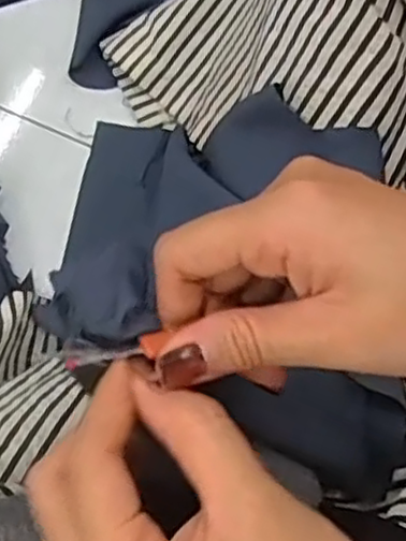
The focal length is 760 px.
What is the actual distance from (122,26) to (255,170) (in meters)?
0.212

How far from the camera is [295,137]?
0.432 meters

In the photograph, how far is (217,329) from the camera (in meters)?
0.237

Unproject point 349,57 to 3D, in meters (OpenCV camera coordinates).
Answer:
(0.079, -0.116, 0.422)

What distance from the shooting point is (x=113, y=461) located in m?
0.222

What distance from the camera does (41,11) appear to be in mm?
595

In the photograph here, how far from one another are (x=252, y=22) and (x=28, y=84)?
17.6cm

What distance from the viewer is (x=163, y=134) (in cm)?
57.2

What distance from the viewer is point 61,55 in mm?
583

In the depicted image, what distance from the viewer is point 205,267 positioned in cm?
24.3

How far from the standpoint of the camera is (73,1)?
60.0 centimetres

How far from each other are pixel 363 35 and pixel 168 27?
190 mm

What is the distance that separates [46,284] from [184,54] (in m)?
0.202

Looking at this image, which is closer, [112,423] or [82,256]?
[112,423]

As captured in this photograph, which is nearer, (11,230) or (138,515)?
(138,515)

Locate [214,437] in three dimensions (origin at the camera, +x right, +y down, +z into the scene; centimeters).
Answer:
(0.3, 4.8, 22.3)

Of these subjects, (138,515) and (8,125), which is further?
(8,125)

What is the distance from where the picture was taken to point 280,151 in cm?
43.8

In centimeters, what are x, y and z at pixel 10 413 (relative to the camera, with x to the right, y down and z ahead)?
(-11.2, 8.3, 43.5)

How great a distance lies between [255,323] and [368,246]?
4.1cm

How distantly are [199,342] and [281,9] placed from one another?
0.280 meters
